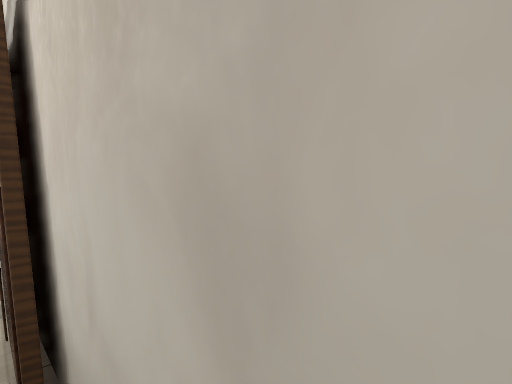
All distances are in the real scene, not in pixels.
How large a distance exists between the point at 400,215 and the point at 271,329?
0.19 meters

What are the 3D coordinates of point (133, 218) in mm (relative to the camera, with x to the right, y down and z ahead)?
(-231, 50, 641)

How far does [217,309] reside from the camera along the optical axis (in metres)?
0.42

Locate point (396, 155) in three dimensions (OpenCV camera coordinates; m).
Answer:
(0.092, -0.024, 0.223)

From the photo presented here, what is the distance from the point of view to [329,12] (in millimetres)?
255

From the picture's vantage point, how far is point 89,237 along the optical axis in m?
0.94

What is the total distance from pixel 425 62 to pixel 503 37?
39 mm

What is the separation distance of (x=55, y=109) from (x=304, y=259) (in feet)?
3.96

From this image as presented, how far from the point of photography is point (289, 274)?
314 millimetres

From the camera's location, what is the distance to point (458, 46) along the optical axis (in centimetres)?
19.0

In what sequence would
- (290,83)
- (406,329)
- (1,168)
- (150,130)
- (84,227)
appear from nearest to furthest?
(406,329)
(290,83)
(150,130)
(84,227)
(1,168)

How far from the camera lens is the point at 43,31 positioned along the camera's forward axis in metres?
1.24

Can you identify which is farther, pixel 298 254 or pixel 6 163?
pixel 6 163

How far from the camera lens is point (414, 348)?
8.86 inches

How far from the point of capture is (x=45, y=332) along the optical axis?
211.4cm

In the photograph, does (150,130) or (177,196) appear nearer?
(177,196)

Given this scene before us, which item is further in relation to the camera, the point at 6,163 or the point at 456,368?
the point at 6,163

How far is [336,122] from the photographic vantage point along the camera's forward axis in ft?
0.85

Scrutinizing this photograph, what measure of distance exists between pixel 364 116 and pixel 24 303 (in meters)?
1.79

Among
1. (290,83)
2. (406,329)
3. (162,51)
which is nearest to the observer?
(406,329)

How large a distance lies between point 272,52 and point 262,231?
16.9 centimetres

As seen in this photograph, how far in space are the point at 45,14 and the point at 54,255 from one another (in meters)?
0.97

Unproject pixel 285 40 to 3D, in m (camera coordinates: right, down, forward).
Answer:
(0.025, -0.131, 0.293)
